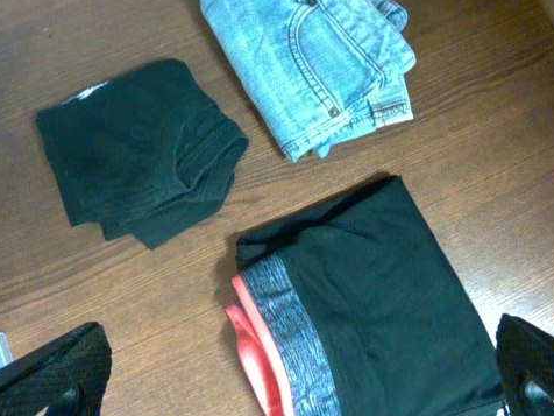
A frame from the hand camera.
Q: Range to the folded black garment? Tell me briefly.
A: Estimated at 33.8 cm.
Q: Find the true width of the folded black garment. Tell me briefly.
A: 16.5 cm wide.
